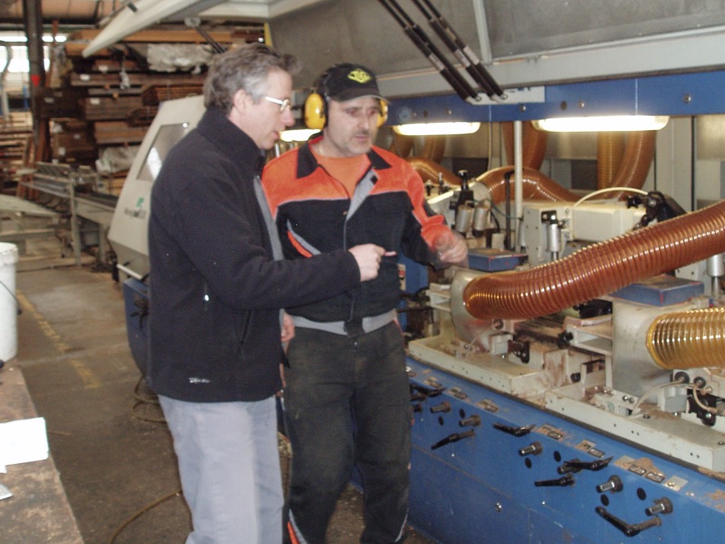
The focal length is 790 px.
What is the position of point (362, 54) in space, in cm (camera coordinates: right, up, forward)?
(0, 89, 321)

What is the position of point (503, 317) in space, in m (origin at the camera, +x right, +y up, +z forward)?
(0.44, -0.14, 2.44)

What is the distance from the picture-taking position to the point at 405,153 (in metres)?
5.23

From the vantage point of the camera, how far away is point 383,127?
156 inches

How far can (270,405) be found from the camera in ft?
6.32

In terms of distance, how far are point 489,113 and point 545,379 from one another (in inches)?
35.4

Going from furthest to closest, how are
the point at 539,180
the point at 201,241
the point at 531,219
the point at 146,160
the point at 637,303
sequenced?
the point at 146,160 → the point at 539,180 → the point at 531,219 → the point at 637,303 → the point at 201,241

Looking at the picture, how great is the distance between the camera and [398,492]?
2.44 meters

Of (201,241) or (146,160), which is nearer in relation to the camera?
(201,241)

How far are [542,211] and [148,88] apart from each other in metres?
5.97

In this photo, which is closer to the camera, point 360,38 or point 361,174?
point 361,174

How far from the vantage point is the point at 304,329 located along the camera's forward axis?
93.2 inches

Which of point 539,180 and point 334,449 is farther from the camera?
point 539,180

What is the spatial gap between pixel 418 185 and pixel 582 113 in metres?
0.55

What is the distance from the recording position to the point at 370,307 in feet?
7.72

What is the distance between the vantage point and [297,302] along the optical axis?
1735mm

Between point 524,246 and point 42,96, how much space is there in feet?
29.3

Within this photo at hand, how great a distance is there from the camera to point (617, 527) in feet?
6.35

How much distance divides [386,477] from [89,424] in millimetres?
2494

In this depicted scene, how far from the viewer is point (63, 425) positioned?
14.3 feet

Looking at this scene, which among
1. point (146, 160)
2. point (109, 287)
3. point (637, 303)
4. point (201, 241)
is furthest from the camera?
point (109, 287)

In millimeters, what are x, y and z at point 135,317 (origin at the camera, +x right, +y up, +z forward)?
(-1247, -250, 4381)

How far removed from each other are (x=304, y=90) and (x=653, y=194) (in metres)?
1.83
